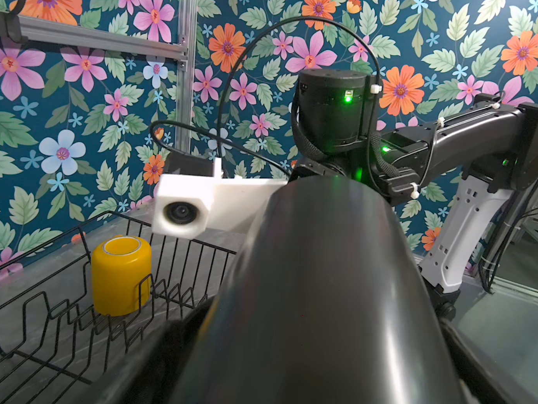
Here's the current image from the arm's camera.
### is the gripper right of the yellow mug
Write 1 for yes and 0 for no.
1

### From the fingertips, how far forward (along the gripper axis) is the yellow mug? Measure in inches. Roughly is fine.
10 inches.

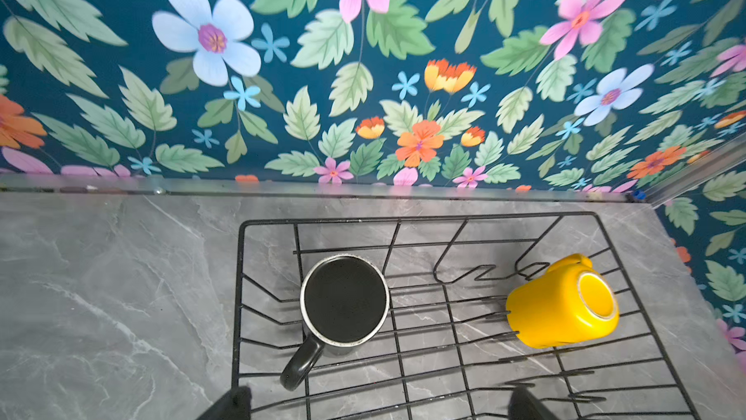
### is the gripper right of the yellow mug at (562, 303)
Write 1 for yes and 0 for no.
0

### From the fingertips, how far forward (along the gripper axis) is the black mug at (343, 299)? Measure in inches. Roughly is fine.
6 inches.

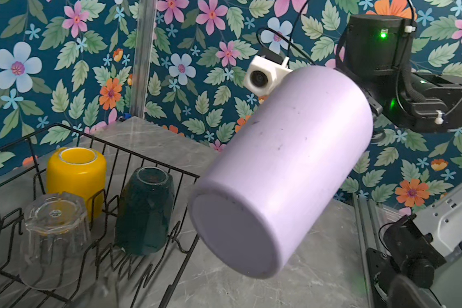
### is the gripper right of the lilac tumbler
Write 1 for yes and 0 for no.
0

